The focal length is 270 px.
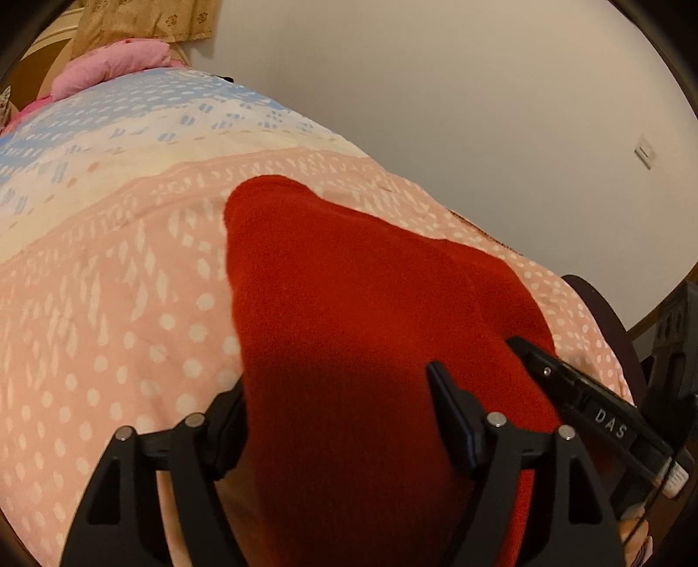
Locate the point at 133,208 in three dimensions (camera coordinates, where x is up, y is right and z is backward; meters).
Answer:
(0.066, -0.154, -0.146)

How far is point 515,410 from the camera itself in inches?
3.59

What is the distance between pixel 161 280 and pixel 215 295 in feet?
0.117

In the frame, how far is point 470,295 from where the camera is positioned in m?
0.131

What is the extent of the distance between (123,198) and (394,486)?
24.7 cm

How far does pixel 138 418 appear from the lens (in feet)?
0.269

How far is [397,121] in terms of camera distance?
39.08 inches

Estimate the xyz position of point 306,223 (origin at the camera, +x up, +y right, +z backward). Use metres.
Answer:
(0.032, -0.015, -0.112)

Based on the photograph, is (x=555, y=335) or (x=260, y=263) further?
(x=555, y=335)

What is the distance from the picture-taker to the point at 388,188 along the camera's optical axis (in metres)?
0.297

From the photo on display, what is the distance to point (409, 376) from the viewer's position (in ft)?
0.299

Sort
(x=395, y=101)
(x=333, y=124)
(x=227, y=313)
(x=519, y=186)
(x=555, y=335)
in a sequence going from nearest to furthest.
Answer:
1. (x=227, y=313)
2. (x=555, y=335)
3. (x=519, y=186)
4. (x=395, y=101)
5. (x=333, y=124)

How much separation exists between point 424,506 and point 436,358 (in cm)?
6.0

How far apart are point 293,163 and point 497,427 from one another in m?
0.270

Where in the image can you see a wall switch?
[646, 151]

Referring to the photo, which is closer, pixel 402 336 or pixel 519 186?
pixel 402 336

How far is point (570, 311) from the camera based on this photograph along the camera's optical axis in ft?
0.756

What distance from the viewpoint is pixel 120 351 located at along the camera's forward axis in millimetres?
95
